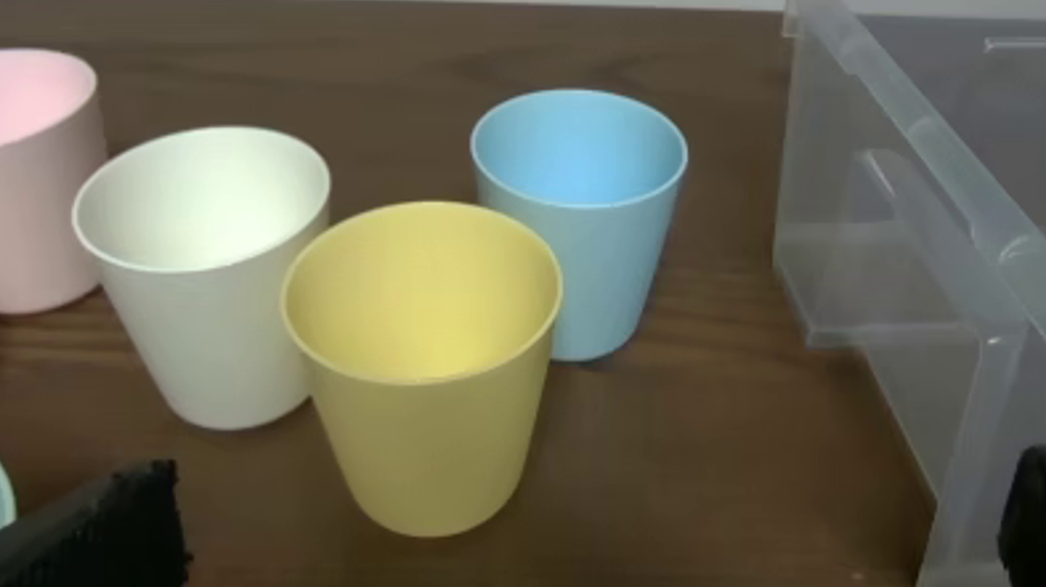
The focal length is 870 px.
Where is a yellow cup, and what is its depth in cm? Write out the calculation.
Pixel: (420, 293)
Edges: (391, 207), (498, 510)
Span in pixels = sqrt((498 - 391)**2 + (510 - 207)**2) = 321 px
True span ~ 10.1 cm
Depth = focal length * true span / span in pixels = 870 * 10.1 / 321 = 27.4 cm
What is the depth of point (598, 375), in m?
0.328
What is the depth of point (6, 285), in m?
0.323
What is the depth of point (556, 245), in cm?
28.4
